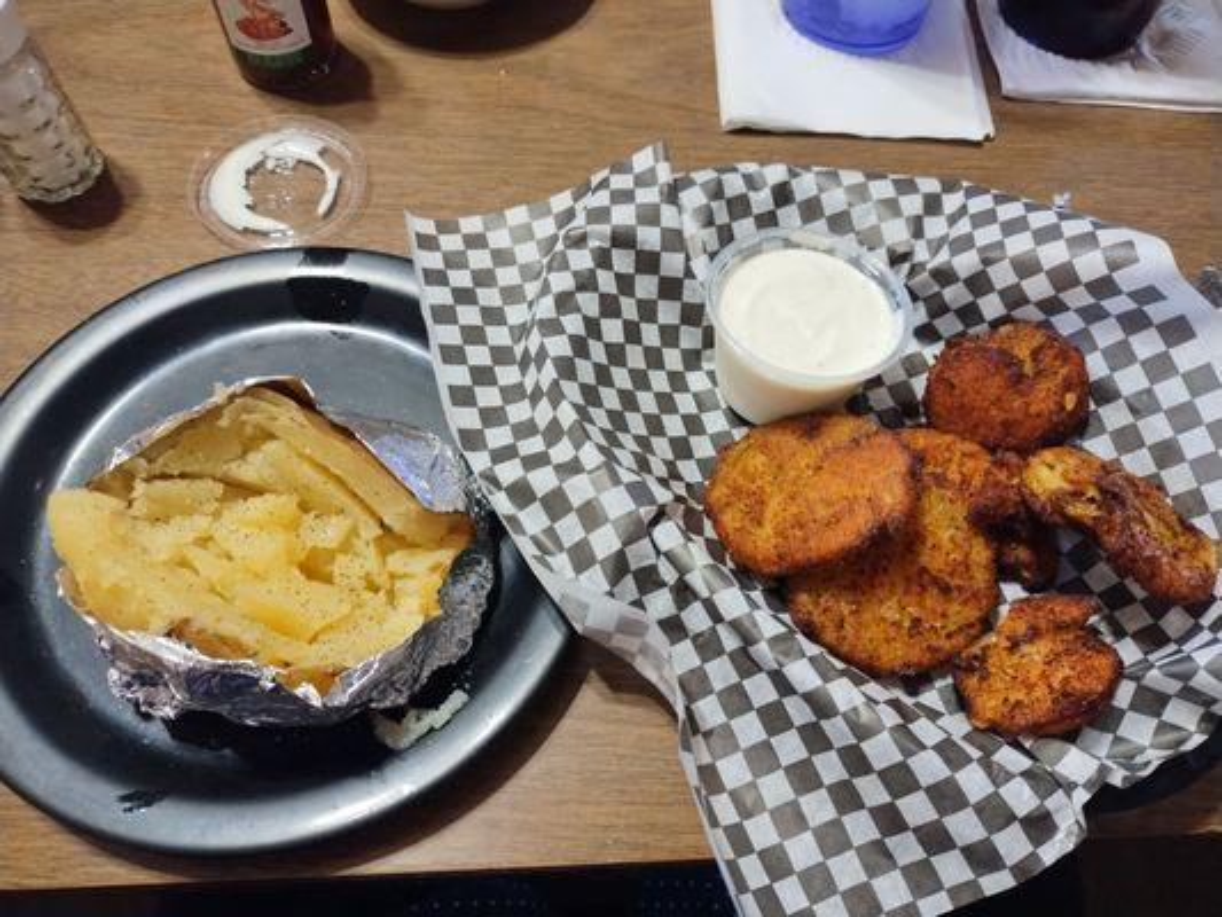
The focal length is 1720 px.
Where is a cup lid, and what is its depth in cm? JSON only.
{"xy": [280, 184], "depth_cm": 66.2}
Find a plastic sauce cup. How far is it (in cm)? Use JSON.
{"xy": [780, 381], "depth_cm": 57.1}
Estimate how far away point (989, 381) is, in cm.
57.8
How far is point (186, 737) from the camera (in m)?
0.53
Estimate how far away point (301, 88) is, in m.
0.69
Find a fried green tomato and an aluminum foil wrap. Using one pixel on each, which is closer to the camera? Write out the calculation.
Fried green tomato: pixel (909, 576), depth ≈ 55.3 cm
Aluminum foil wrap: pixel (363, 684), depth ≈ 49.9 cm
Comparison: 49.9 < 55.3
Answer: aluminum foil wrap
